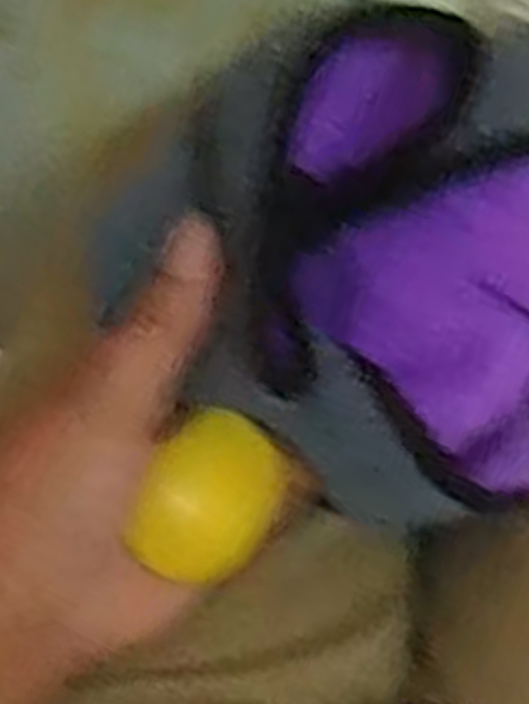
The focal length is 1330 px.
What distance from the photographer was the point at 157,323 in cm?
36.1

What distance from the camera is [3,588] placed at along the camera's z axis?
354mm

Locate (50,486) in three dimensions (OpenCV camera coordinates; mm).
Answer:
(-58, 36, 359)

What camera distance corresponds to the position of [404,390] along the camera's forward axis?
0.376m

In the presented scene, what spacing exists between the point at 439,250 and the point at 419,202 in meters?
0.014

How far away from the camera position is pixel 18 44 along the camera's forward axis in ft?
3.915

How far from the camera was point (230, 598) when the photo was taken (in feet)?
1.300

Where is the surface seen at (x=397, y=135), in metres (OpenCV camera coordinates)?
(0.035, -0.056, 0.359)

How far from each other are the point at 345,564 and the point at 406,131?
139mm

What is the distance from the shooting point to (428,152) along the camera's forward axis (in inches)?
14.32

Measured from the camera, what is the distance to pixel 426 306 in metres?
0.373

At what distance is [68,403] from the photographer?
366mm

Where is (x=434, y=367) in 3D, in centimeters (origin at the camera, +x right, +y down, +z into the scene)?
(4.8, 0.5, 37.8)

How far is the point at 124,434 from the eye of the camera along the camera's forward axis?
0.364 m
